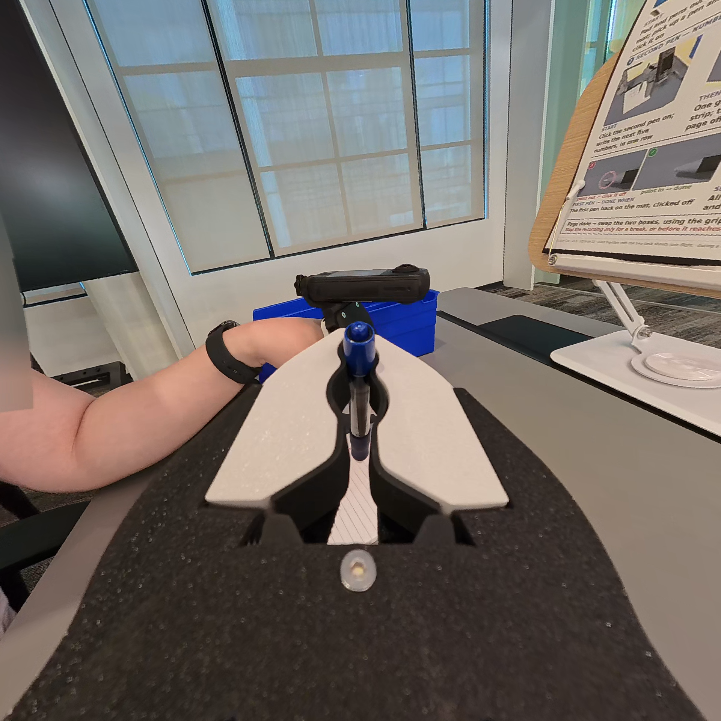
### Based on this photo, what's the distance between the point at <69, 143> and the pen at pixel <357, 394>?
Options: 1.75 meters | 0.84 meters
1.75 meters

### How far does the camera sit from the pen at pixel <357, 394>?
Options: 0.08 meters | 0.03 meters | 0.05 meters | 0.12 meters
0.12 meters

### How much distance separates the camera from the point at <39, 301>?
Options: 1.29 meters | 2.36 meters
2.36 meters

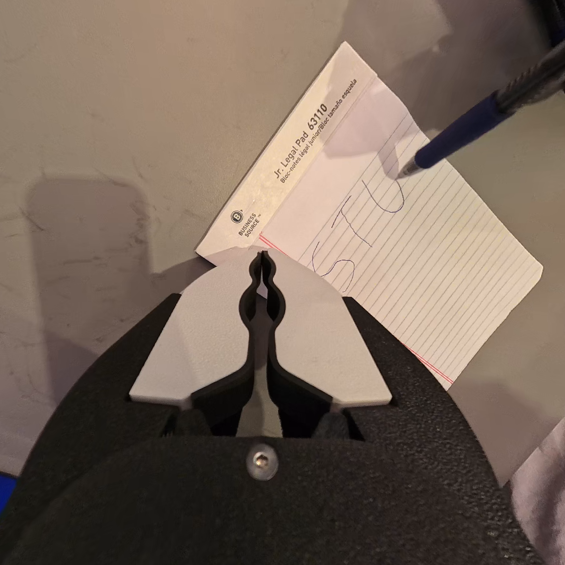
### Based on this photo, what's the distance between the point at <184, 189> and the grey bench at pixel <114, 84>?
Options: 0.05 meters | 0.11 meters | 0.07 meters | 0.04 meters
0.05 meters

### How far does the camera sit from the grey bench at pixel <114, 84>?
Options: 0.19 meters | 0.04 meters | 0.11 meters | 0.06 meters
0.11 meters

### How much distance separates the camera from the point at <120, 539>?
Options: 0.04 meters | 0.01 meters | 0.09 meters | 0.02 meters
0.04 meters

